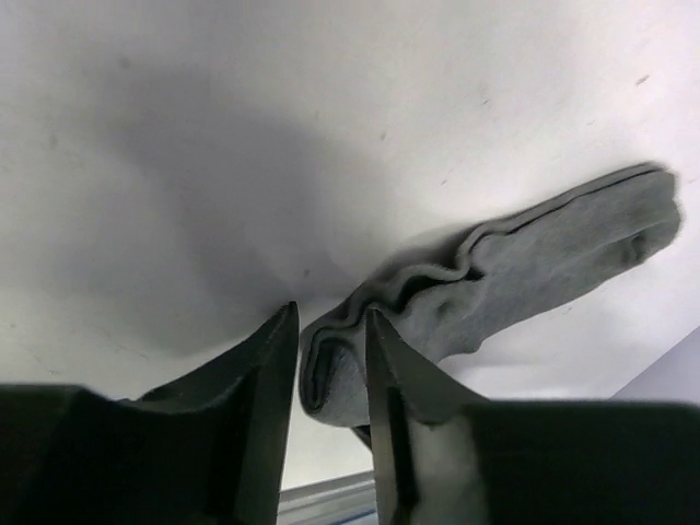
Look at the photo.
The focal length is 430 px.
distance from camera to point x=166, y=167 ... 96 mm
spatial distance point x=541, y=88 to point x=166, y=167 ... 114 mm
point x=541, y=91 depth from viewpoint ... 135 mm
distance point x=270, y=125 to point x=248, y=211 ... 25 mm
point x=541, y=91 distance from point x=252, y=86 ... 94 mm
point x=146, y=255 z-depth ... 109 mm
